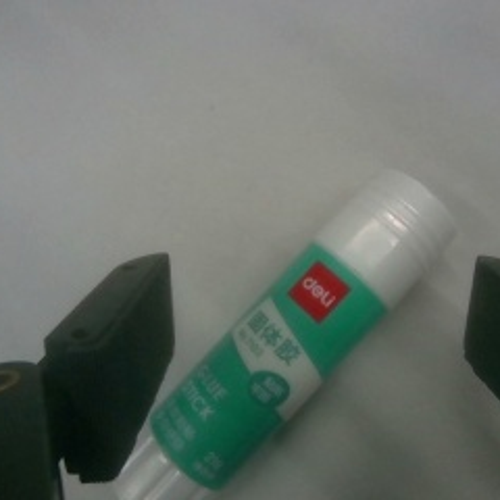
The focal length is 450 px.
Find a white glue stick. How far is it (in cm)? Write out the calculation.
Location: (296, 334)
Edges: (243, 317), (320, 387)
Apparent size = sqrt((320 - 243)^2 + (387 - 317)^2) = 104 px
Actual size: about 2.4 cm
Distance from the camera = focal length * actual size / apparent size = 450 * 2.4 / 104 = 10.4 cm
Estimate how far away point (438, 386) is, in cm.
11.5
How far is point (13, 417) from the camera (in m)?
0.053
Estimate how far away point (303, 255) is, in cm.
10.7
